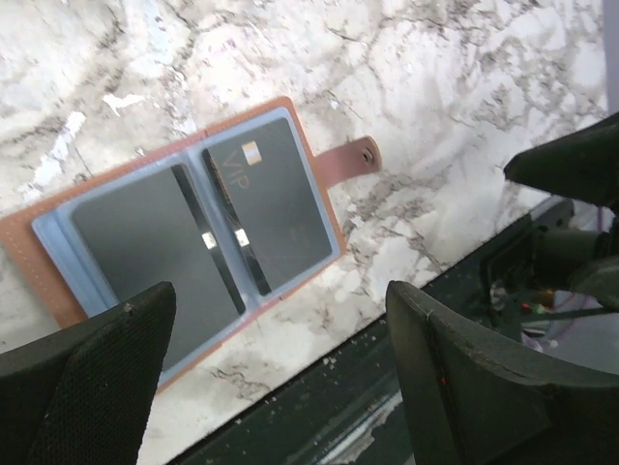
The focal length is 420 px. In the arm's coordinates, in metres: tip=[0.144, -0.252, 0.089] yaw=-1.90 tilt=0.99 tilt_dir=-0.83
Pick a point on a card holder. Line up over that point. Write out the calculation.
Card holder: at (207, 218)
Going straight down, the gripper lands at: (196, 269)
Offset right in the picture ≈ 0.005 m
Offset up in the picture ≈ 0.025 m
Picture right, in the arm's axes = (cos(yaw), sin(yaw)) = (cos(-1.90), sin(-1.90)) = (-0.323, -0.946)
Picture up, in the arm's axes = (-sin(yaw), cos(yaw)) = (0.946, -0.323)
Move = offset right × picture right + offset up × picture up = 0.005 × (-0.323, -0.946) + 0.025 × (0.946, -0.323) = (0.022, -0.013) m
Goal = tip + move = (0.144, -0.252) + (0.022, -0.013) = (0.166, -0.265) m
Distance to move = √(0.022² + (-0.013)²) = 0.026 m
Lined up to begin with (within 0.02 m)? 0.026 ≥ 0.02, so no
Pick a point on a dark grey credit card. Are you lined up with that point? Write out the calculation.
Dark grey credit card: at (255, 165)
Going straight down, the gripper lands at: (196, 269)
Offset right in the picture ≈ 0.032 m
Offset up in the picture ≈ 0.053 m
Picture right, in the arm's axes = (cos(yaw), sin(yaw)) = (cos(-1.90), sin(-1.90)) = (-0.323, -0.946)
Picture up, in the arm's axes = (-sin(yaw), cos(yaw)) = (0.946, -0.323)
Move = offset right × picture right + offset up × picture up = 0.032 × (-0.323, -0.946) + 0.053 × (0.946, -0.323) = (0.040, -0.047) m
Goal = tip + move = (0.144, -0.252) + (0.040, -0.047) = (0.184, -0.299) m
Distance to move = √(0.040² + (-0.047)²) = 0.062 m
Lined up (within 0.02 m)? 0.062 ≥ 0.02, so no
